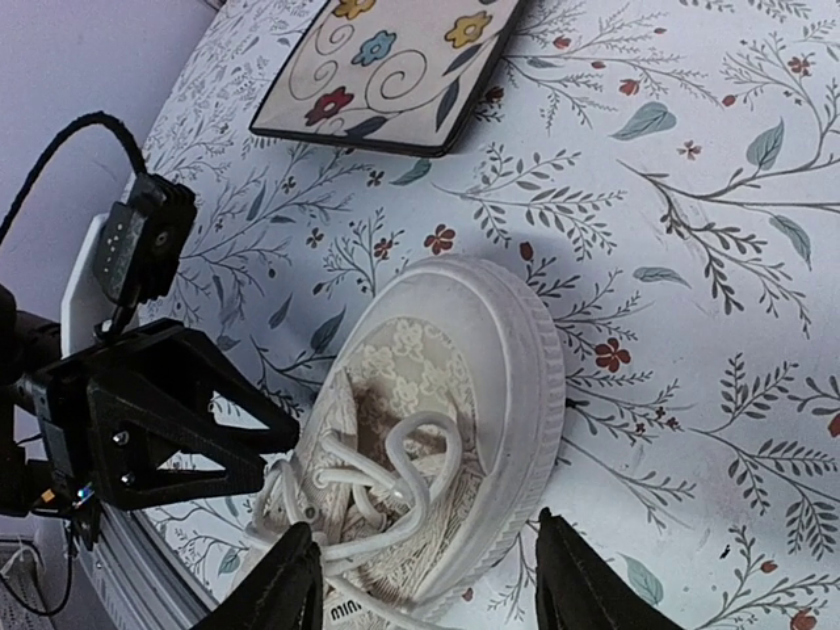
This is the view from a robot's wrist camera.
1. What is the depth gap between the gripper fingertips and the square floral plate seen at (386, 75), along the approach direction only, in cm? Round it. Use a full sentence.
The axial distance from the jaws to the square floral plate seen at (386, 75) is 25 centimeters.
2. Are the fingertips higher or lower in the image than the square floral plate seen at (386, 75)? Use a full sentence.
In the image, the fingertips appear lower than the square floral plate seen at (386, 75).
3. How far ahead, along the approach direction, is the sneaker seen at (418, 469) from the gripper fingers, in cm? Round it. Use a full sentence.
Counting only the direction the gripper points, the sneaker seen at (418, 469) is ahead of the jaw tips by 5 centimeters.
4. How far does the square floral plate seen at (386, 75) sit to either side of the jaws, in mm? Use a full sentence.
With respect to the gripper tips, the lateral displacement of the square floral plate seen at (386, 75) is 24 millimeters left.
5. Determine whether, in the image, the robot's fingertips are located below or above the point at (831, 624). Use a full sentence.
In the image, the robot's fingertips are above the point at (831, 624).
